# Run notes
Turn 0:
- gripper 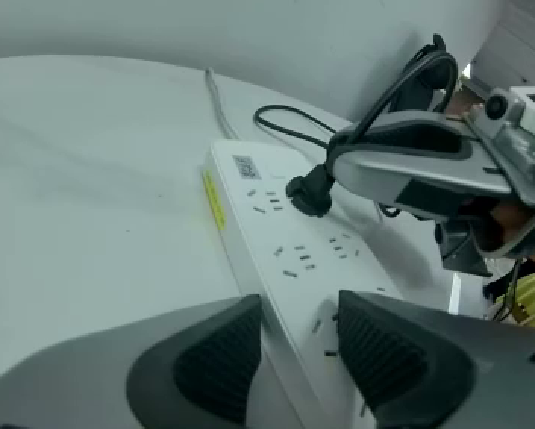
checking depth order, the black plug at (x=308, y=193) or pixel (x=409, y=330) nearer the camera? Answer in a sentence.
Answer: Weighing the black plug at (x=308, y=193) against pixel (x=409, y=330) for camera distance, the nearer is pixel (x=409, y=330).
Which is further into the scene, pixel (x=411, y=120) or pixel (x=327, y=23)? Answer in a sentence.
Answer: Of the pair pixel (x=411, y=120) and pixel (x=327, y=23), the one farther out is pixel (x=327, y=23).
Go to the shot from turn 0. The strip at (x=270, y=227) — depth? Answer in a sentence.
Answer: The strip at (x=270, y=227) appears at a camera distance of 13.8 cm.
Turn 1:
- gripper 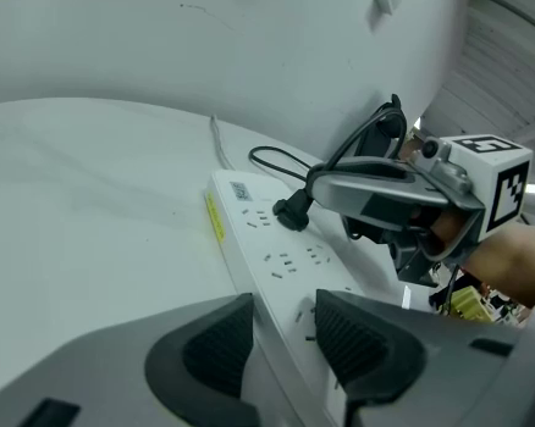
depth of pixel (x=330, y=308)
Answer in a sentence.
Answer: The distance between the lens and pixel (x=330, y=308) is 8.6 cm.
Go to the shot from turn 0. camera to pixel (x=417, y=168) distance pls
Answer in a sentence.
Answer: In camera coordinates, pixel (x=417, y=168) has a depth of 10.1 cm.
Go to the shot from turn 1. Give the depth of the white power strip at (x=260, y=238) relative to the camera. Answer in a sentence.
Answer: In camera coordinates, the white power strip at (x=260, y=238) has a depth of 13.8 cm.
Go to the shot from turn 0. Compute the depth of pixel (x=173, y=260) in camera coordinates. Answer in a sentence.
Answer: Judging by eye, pixel (x=173, y=260) is 13.3 cm from the camera.
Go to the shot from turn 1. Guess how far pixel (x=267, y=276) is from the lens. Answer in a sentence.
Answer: Pixel (x=267, y=276) sits 11.8 cm from the camera.
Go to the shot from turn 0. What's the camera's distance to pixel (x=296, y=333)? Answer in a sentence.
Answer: The depth of pixel (x=296, y=333) is 10.6 cm.
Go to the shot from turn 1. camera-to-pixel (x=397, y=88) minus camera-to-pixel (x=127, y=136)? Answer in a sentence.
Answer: From the camera, pixel (x=397, y=88) is more distant than pixel (x=127, y=136) by 60.4 cm.
